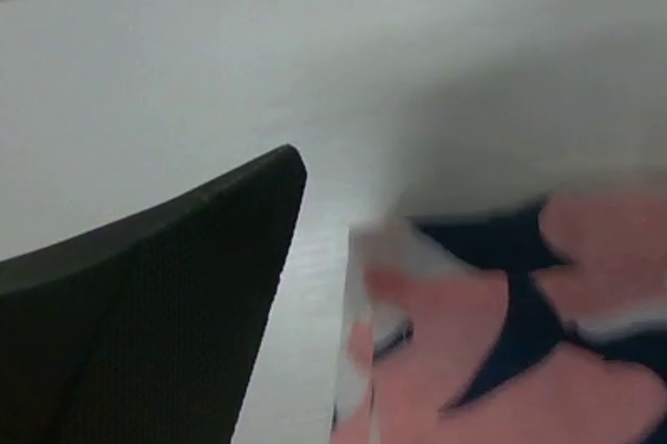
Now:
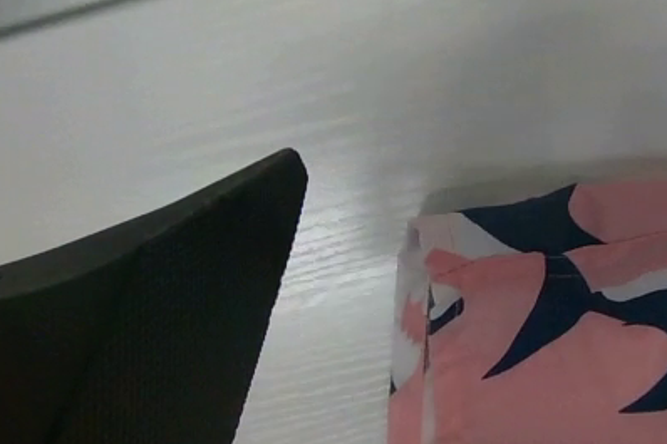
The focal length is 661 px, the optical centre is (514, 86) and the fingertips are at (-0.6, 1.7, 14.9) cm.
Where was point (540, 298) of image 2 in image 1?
[504, 325]
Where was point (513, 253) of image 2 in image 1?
[471, 271]
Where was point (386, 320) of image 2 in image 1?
[329, 342]
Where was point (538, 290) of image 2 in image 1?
[502, 316]
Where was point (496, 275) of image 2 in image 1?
[452, 296]
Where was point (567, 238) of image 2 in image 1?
[536, 257]
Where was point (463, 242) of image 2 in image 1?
[410, 254]
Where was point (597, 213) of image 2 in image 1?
[573, 229]
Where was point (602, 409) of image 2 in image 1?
out of view
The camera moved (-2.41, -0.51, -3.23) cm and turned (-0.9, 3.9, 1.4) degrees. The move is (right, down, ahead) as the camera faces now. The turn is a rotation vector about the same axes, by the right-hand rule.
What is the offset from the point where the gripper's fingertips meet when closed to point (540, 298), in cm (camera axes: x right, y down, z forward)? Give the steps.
In image 1: (504, 325)
Lens distortion: small
With the camera's turn undone = (504, 325) rotated by (0.9, -3.9, -1.4) degrees = (465, 315)
Parallax in x = 465 − 540 = -75 px
Pixels from centre = 465 − 514 = -49 px
Depth = (focal length × move right − pixels from centre × move ahead) / parallax = (661 × (-2.41) − (-49) × (-3.23)) / (-75) = (-1593.01 − 158.27) / (-75) = -1751.28 / (-75) = 23.4 cm
Right of the camera = (x − centre x) × depth / focal length = (540 − 514) × 23.4 / 661 = 0.9 cm
Down from the camera = (y − centre y) × depth / focal length = (298 − 86) × 23.4 / 661 = 7.5 cm
Offset = (right, down, depth) − fingertips = (0.9, 7.5, 23.4) − (-0.6, 1.7, 14.9) = (1.5, 5.8, 8.5) cm
Would the fingertips close on that exact spot? no
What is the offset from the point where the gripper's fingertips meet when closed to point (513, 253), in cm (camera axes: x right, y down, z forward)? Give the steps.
In image 1: (471, 271)
Lens distortion: small
With the camera's turn undone = (471, 271) rotated by (0.9, -3.9, -1.4) degrees = (430, 263)
Parallax in x = 430 − 513 = -83 px
Pixels from centre = 430 − 514 = -84 px
Depth = (focal length × move right − pixels from centre × move ahead) / parallax = (661 × (-2.41) − (-84) × (-3.23)) / (-83) = (-1593.01 − 271.32) / (-83) = -1864.33 / (-83) = 22.5 cm
Right of the camera = (x − centre x) × depth / focal length = (513 − 514) × 22.5 / 661 = 0.0 cm
Down from the camera = (y − centre y) × depth / focal length = (253 − 86) × 22.5 / 661 = 5.7 cm
Offset = (right, down, depth) − fingertips = (0.0, 5.7, 22.5) − (-0.6, 1.7, 14.9) = (0.6, 4.0, 7.6) cm
Would the fingertips close on that exact spot? no
